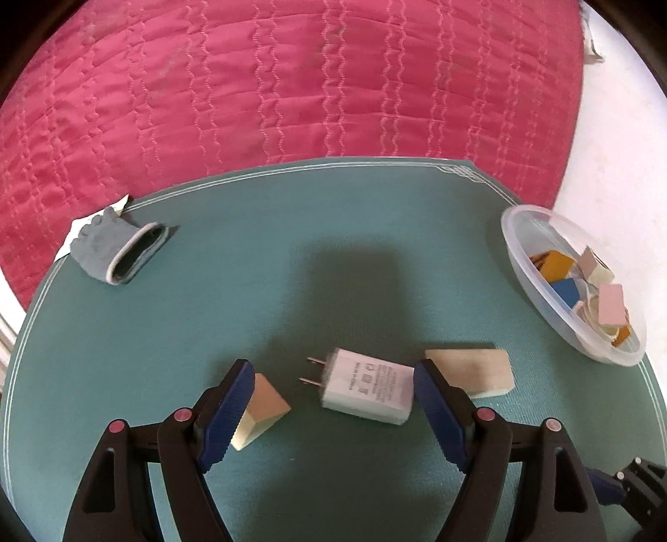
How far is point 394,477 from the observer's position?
104mm

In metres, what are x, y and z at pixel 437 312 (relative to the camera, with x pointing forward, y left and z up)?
(0.176, -0.074, -0.014)

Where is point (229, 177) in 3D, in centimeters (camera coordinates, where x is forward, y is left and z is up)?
(33.1, 15.8, 17.1)

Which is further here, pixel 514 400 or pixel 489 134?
pixel 489 134

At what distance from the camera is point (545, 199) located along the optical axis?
565mm

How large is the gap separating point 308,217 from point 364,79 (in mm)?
274

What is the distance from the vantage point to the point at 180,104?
248 mm

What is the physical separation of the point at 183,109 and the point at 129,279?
0.269 meters

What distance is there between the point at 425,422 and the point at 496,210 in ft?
0.996

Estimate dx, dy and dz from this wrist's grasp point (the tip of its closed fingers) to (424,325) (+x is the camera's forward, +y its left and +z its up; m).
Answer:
(0.038, -0.061, 0.012)

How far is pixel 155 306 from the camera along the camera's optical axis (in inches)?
6.85

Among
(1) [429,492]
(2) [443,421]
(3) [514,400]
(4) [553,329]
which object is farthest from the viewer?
(4) [553,329]

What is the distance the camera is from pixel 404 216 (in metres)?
0.260

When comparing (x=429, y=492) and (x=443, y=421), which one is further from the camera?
(x=429, y=492)

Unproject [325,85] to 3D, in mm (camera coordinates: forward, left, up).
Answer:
(297, 15, 317)

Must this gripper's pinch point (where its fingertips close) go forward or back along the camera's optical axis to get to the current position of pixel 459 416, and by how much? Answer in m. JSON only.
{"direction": "back", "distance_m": 0.062}

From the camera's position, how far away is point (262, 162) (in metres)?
0.359

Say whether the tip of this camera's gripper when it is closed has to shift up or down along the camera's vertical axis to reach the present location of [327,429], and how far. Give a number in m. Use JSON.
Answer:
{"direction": "down", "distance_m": 0.037}

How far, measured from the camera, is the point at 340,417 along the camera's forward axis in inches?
5.02

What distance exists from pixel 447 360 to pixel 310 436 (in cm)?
8.7

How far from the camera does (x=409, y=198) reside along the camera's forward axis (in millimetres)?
290

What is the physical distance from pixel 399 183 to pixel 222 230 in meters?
0.234

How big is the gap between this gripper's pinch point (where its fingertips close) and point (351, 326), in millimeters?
41

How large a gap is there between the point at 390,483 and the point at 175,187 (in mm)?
445

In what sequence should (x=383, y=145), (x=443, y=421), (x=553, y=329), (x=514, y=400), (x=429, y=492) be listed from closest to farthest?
(x=443, y=421), (x=429, y=492), (x=514, y=400), (x=553, y=329), (x=383, y=145)

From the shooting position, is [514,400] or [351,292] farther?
[351,292]

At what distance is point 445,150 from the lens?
417mm
